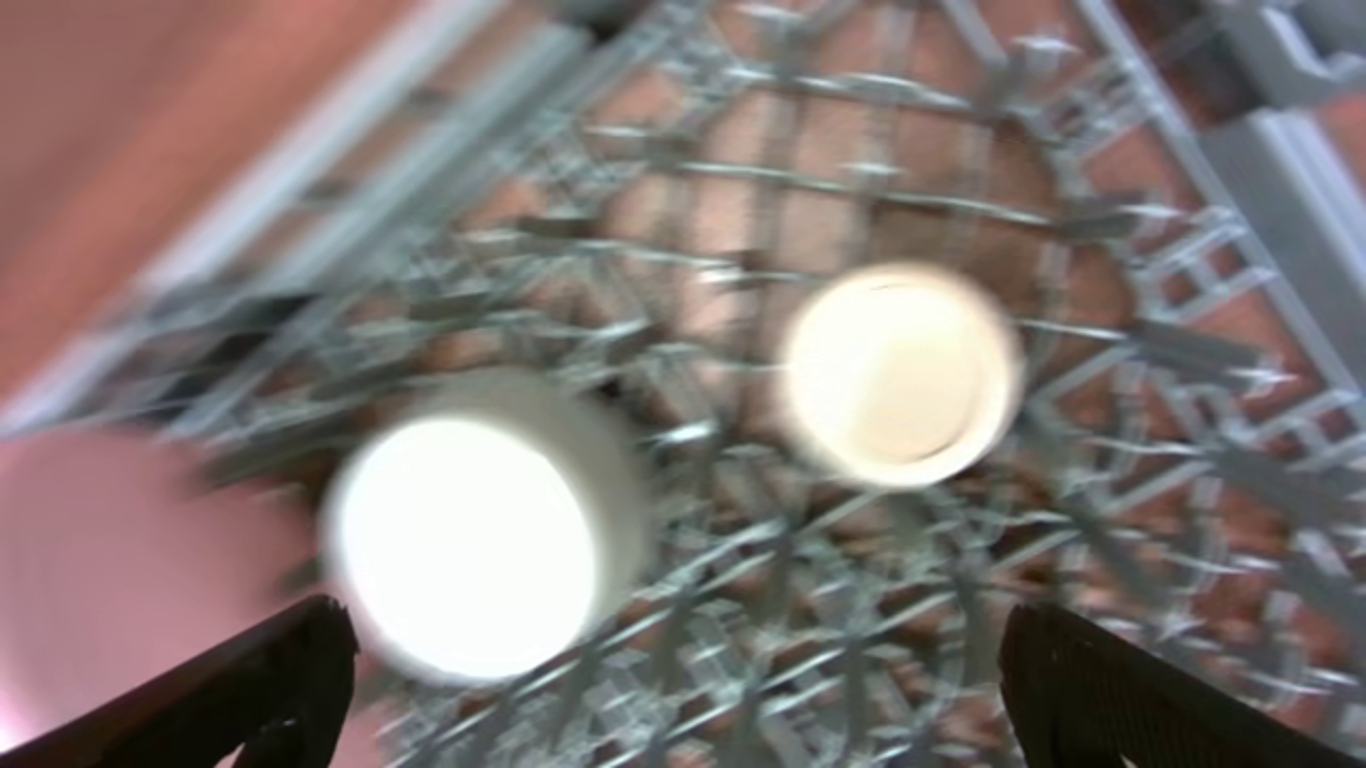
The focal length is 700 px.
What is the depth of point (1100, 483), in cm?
27.2
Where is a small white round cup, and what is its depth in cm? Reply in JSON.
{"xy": [901, 374], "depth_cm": 18.2}
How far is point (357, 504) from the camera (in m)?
0.238
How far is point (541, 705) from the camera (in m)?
0.342
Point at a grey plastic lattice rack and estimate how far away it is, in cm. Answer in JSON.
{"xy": [1155, 513], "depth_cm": 26.9}
